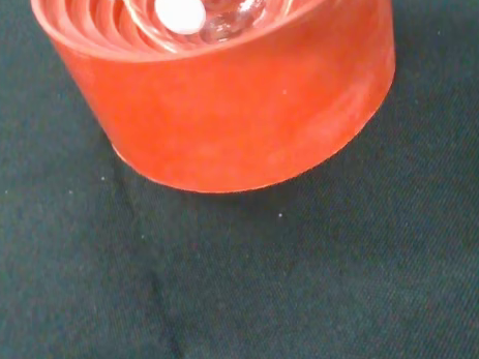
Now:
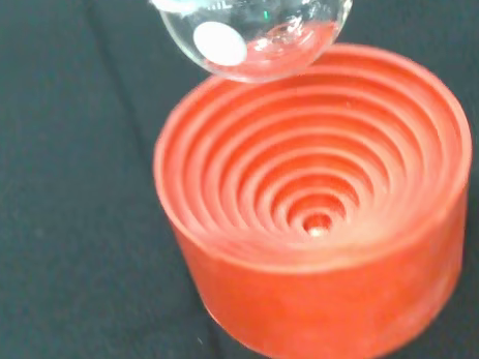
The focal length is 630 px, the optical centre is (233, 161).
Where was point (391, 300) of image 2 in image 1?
[293, 98]
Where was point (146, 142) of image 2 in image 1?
hidden
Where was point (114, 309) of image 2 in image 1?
[15, 156]
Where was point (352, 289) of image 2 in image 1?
[239, 78]
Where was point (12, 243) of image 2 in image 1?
out of view
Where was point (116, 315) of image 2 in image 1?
[17, 160]
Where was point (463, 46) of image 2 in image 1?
out of view
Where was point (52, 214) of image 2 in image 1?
out of view
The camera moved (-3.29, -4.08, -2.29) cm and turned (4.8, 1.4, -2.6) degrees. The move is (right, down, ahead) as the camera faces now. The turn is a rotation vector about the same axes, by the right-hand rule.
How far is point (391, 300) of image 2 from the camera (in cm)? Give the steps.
In image 1: (293, 98)
Lens distortion: small
With the camera's turn undone = (293, 98) rotated by (-4.8, -1.4, 2.6) degrees = (279, 153)
Shift in y = 153 - 300 = -147 px
Pixels from centre = 153 - 161 = -8 px
Depth = (focal length · move down - pixels from centre · move ahead) / shift = (630 · (-4.08) - (-8) · (-2.29)) / (-147) = (-2570.4 - 18.32) / (-147) = -2588.72 / (-147) = 17.6 cm
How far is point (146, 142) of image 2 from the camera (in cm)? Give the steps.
In image 1: hidden, so can't triangulate
Estimated depth ≈ 27.9 cm
